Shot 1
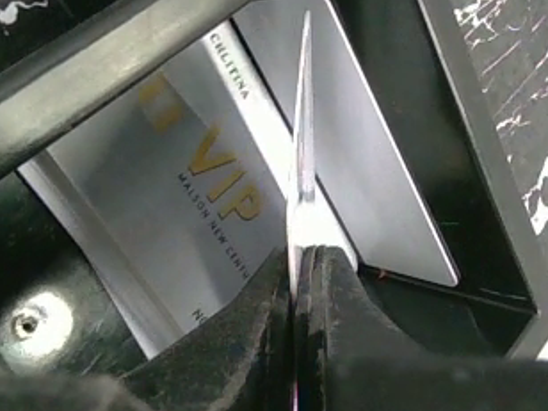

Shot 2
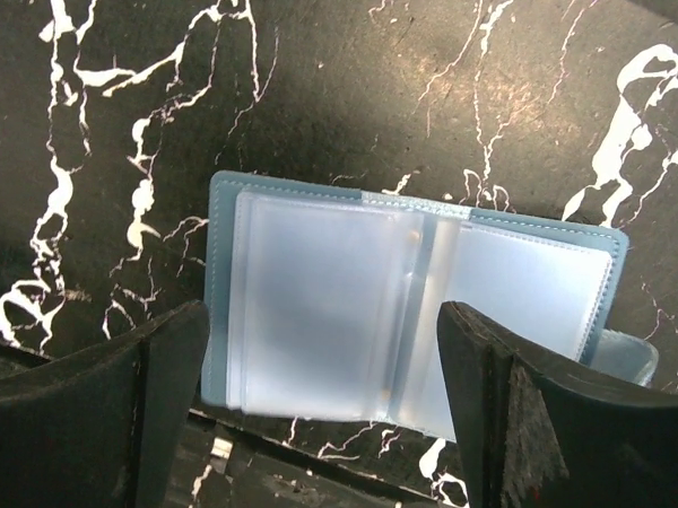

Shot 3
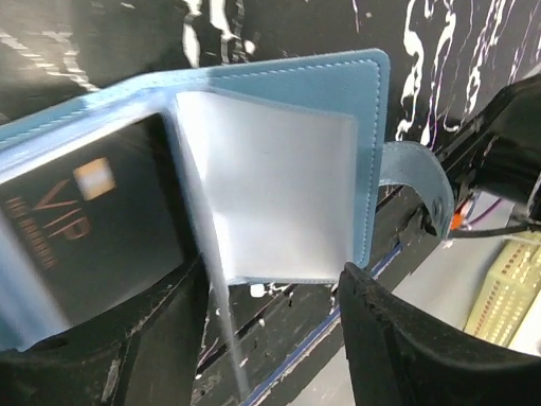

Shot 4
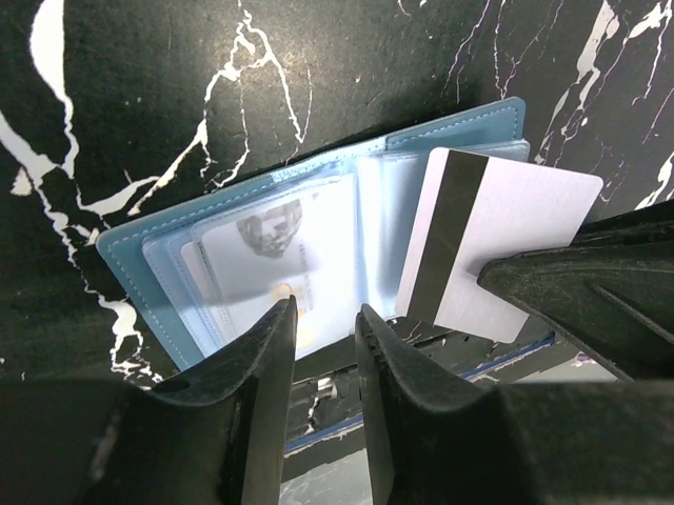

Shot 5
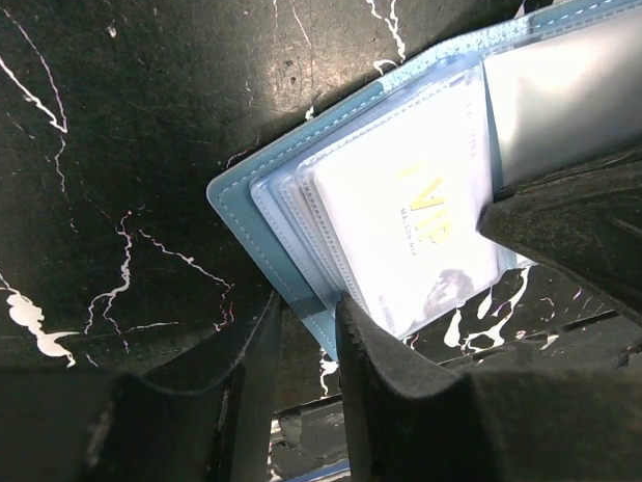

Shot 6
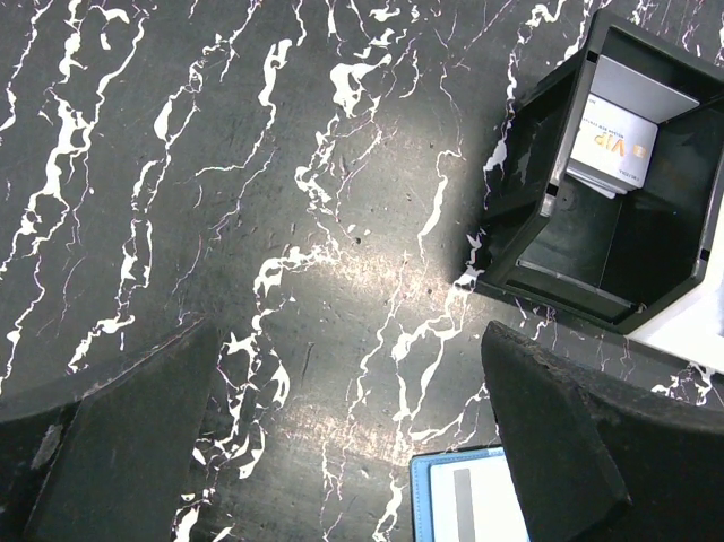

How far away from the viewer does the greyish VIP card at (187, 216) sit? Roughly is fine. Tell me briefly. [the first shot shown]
17 centimetres, roughly.
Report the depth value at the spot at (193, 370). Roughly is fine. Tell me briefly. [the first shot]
I'd estimate 8 centimetres.
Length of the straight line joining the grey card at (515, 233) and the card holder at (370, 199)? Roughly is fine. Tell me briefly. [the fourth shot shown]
It comes to 5 centimetres.
